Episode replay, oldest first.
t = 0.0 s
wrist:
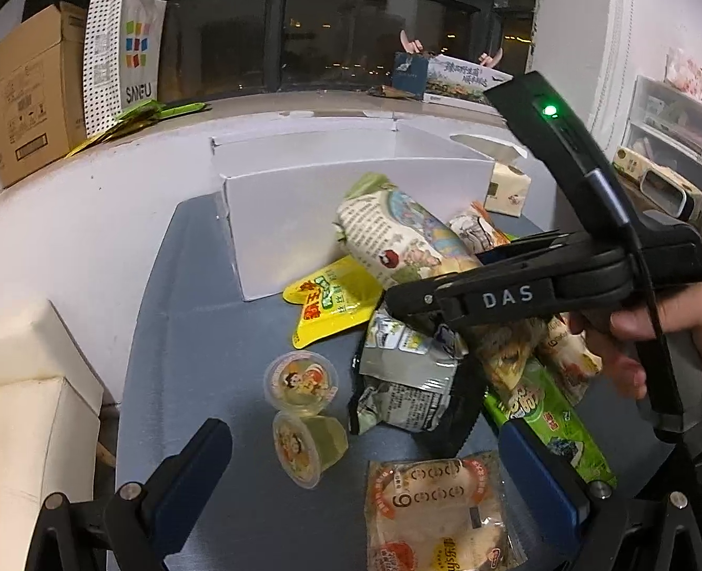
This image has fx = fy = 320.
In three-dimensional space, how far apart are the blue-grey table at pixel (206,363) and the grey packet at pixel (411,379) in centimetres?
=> 16.1
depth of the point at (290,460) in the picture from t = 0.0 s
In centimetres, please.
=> 16.2
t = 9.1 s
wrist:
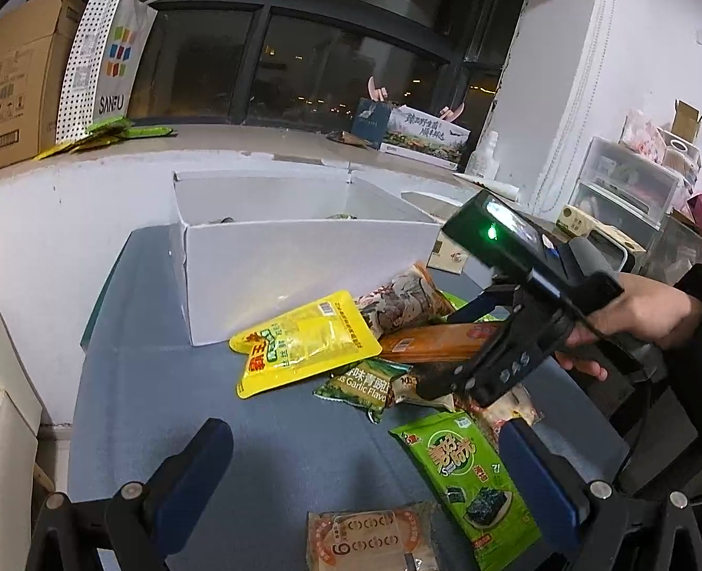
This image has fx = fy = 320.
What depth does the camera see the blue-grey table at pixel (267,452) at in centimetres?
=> 20.4
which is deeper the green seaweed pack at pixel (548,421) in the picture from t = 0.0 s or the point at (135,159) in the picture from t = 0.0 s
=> point at (135,159) in the picture from t = 0.0 s
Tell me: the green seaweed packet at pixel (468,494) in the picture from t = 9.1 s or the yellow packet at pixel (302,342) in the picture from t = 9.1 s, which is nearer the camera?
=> green seaweed packet
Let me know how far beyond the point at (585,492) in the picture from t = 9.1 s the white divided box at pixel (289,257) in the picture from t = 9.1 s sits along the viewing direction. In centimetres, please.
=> 22.7
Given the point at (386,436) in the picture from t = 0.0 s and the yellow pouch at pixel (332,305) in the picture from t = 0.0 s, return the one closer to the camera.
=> point at (386,436) in the picture from t = 0.0 s
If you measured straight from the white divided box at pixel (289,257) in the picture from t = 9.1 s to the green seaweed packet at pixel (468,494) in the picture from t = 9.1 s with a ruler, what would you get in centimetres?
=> 24.3
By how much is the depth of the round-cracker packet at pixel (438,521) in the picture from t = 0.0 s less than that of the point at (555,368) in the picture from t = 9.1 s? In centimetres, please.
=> 25.0
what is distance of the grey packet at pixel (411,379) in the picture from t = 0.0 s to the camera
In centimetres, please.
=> 16.4
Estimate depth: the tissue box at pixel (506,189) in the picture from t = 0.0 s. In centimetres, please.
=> 46.1
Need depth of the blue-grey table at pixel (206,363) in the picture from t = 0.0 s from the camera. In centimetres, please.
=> 23.1
